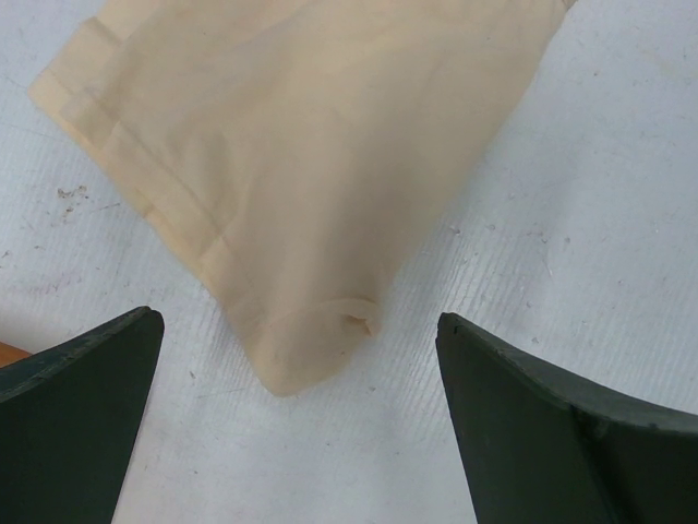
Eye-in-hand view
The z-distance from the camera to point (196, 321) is 0.23 meters.
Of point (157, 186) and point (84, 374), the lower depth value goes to point (84, 374).
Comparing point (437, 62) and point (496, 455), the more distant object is point (437, 62).
